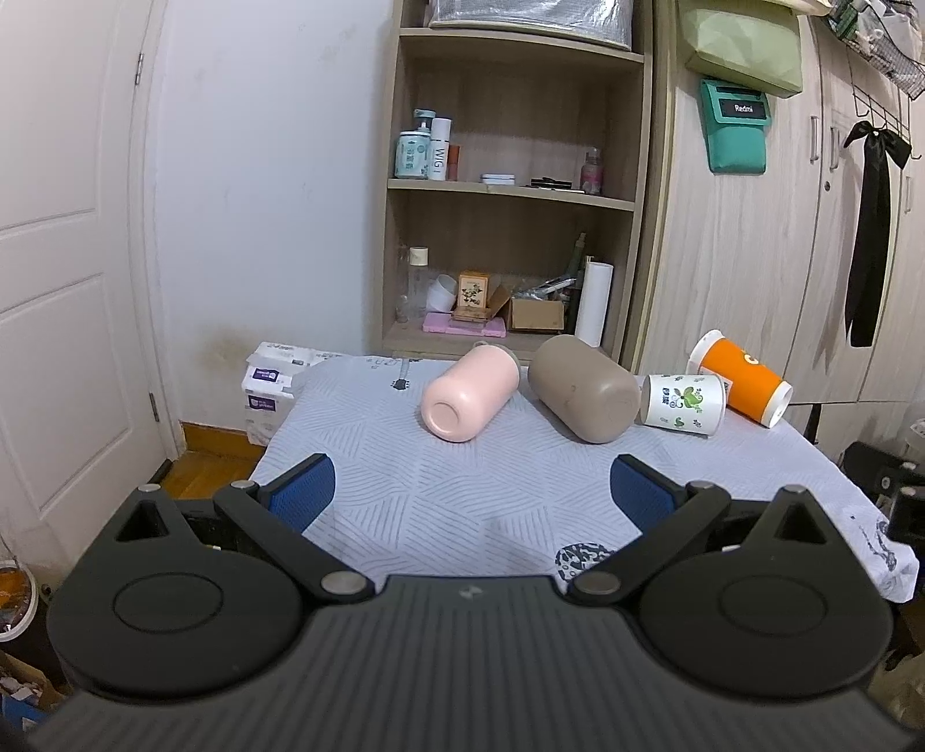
Would it be wrong to deny that the orange paper cup at (743, 376) is to the left of the taupe cup at (584, 394), from the camera's perspective? Answer: no
A robot computes the horizontal offset from the orange paper cup at (743, 376) to the pink cup at (469, 394) in image pixels, with x increasing rightward. Is that offset positive or negative? Answer: negative
